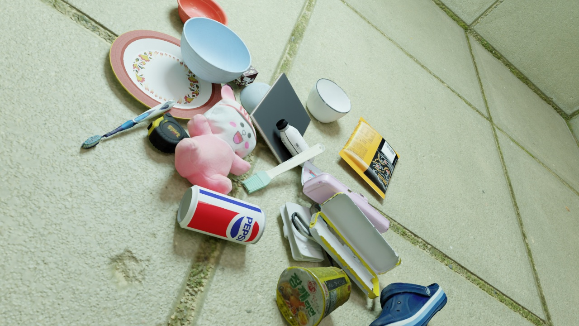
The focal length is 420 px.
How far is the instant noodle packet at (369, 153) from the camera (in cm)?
109.8
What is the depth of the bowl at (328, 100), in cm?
107.9
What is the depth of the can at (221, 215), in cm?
68.2
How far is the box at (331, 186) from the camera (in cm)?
87.7
